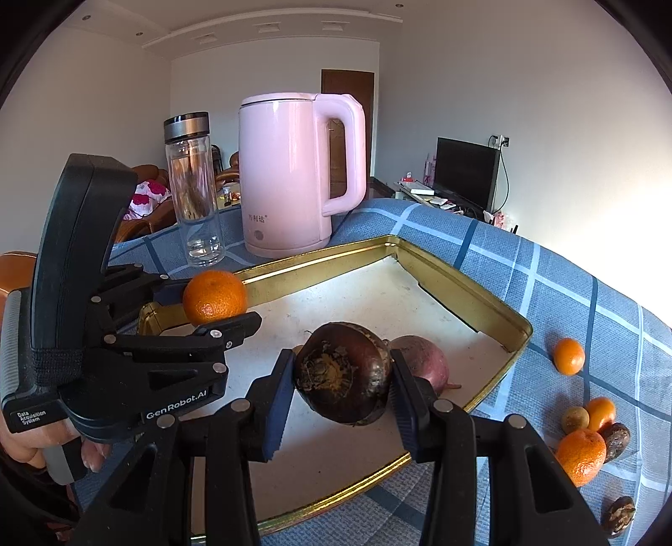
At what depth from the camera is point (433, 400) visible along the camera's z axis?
77 mm

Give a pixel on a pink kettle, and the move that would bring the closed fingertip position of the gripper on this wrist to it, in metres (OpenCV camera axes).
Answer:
[290, 177], offset (-0.063, -0.178, 0.173)

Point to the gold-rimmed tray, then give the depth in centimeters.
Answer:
(462, 290), 23.4 centimeters

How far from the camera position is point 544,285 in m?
0.253

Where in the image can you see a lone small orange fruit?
(568,356)

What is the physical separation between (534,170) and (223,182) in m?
3.218

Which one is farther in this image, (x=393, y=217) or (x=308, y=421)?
(x=393, y=217)

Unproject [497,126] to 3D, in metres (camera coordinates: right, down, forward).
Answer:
(1.111, -1.136, 1.284)

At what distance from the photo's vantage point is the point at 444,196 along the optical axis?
1926 millimetres

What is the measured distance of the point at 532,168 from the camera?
1.103 meters

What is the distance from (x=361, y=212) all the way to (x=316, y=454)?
1.166 feet

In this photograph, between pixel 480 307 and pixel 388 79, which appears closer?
pixel 480 307

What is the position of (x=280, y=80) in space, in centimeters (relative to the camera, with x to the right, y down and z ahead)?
(-92.3, -329.4, 301.4)

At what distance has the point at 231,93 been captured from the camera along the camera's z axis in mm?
2968

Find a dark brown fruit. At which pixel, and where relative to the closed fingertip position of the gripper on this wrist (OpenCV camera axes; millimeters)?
(342, 372), offset (0, -4, -33)

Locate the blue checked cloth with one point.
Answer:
(567, 277)

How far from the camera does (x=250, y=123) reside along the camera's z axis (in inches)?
10.54

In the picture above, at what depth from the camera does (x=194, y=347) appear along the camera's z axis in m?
0.115

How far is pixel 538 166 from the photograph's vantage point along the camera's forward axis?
41.27 inches

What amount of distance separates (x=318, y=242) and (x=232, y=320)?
0.240 meters

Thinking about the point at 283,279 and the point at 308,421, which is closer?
the point at 308,421

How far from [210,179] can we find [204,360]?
0.269 m

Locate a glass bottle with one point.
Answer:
[195, 189]
